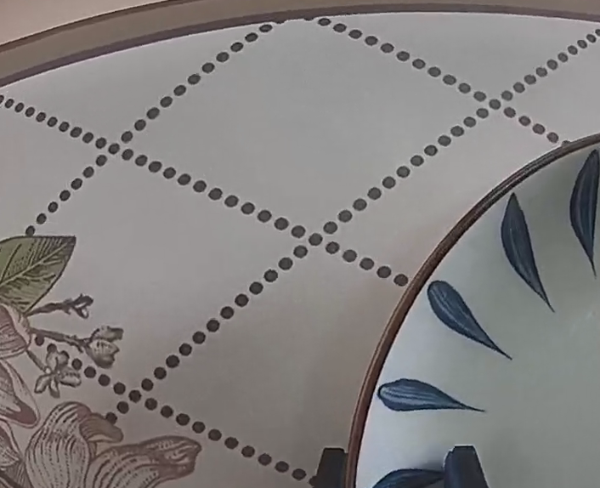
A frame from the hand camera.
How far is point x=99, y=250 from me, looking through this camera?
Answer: 13.3 cm
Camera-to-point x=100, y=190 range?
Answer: 13.5 cm
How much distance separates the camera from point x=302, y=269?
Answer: 13.0 cm
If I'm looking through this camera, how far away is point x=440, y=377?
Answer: 11.1 cm
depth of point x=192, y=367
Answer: 12.8 cm
